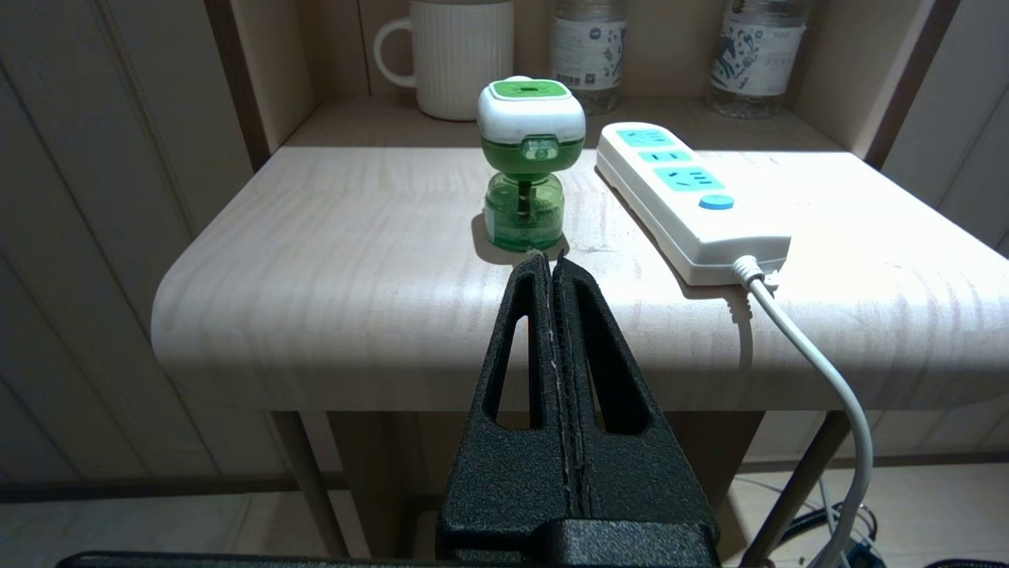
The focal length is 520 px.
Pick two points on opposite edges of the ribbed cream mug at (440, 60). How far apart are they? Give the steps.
Actual span ≈ 12.3 cm
Edges: (375, 60), (512, 60)
Span in pixels = 512 - 375 = 137 px
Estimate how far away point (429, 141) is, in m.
0.42
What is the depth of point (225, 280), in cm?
26.9
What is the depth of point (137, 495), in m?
1.00
